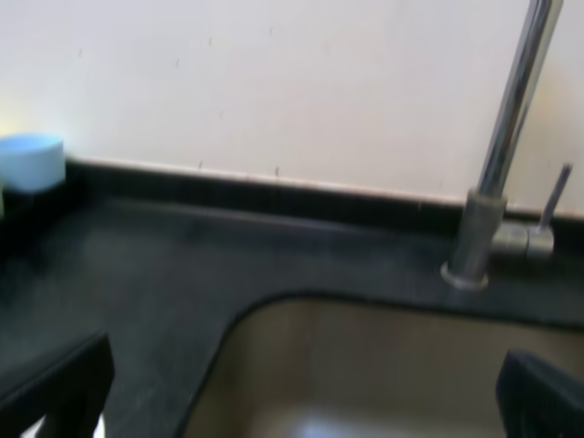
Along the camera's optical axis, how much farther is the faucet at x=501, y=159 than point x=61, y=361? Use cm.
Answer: That's about 26.9 centimetres.
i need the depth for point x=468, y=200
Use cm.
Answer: I'd say 37.6 centimetres.
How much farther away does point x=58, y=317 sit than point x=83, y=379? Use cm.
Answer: About 25.5 centimetres further away.
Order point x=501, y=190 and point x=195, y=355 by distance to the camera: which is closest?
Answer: That would be point x=195, y=355.
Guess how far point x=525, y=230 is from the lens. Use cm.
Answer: Looks like 37.8 centimetres.
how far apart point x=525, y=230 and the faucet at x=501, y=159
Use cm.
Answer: Estimated: 8.0 centimetres.
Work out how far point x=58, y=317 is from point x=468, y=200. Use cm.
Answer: approx 38.2 centimetres
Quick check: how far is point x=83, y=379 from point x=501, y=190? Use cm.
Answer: roughly 37.4 centimetres
